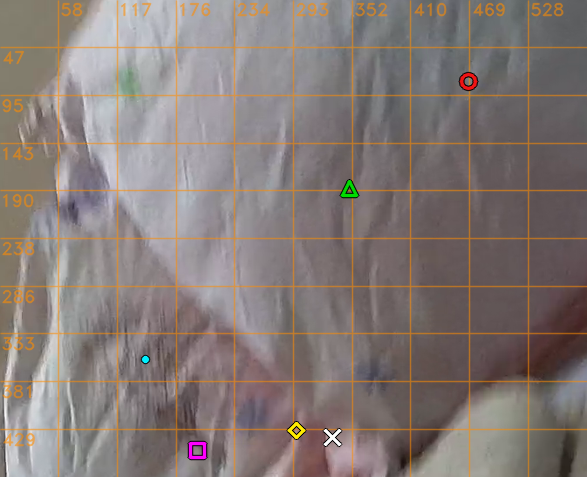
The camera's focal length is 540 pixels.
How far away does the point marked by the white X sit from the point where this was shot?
The point marked by the white X sits about 32.7 cm away.
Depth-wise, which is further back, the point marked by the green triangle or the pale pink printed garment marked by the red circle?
Probably the point marked by the green triangle.
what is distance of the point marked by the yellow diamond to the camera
The point marked by the yellow diamond sits about 33.9 cm away.
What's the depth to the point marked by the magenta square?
35.7 cm.
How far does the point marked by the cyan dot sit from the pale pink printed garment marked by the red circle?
Just about 27.0 cm.
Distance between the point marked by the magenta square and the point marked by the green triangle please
Looks like 22.0 cm.
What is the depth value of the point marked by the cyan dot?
The point marked by the cyan dot sits about 35.8 cm away.
